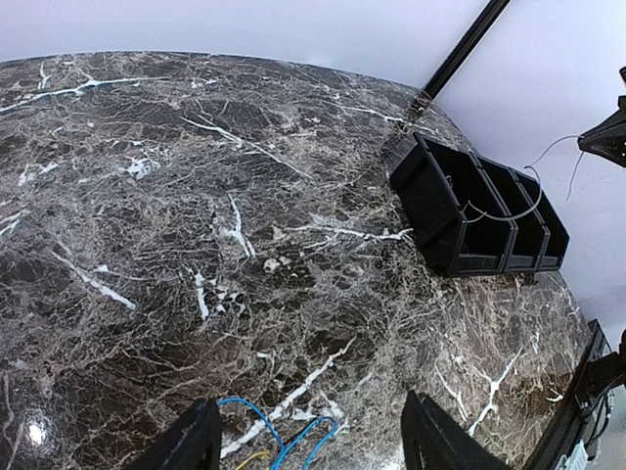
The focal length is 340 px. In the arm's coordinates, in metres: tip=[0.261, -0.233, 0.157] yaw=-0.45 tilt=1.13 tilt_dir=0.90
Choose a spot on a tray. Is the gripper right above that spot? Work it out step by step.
Tray: at (430, 211)
Spot straight below the gripper: (221, 436)
Error right in the picture ~ 0.205 m
Error up in the picture ~ 0.241 m
Picture right, in the arm's axes = (cos(yaw), sin(yaw)) = (cos(-0.45), sin(-0.45)) = (0.900, -0.435)
Picture up, in the arm's axes = (-sin(yaw), cos(yaw)) = (0.435, 0.900)
Move = error right * picture right + error up * picture up = 0.205 * (0.900, -0.435) + 0.241 * (0.435, 0.900) = (0.289, 0.128) m
New position = tip + move = (0.261, -0.233) + (0.289, 0.128) = (0.550, -0.105) m
Distance to move = sqrt(0.289**2 + 0.128**2) = 0.316 m
Lined up (within 0.02 m)? 0.316 >= 0.02, so no
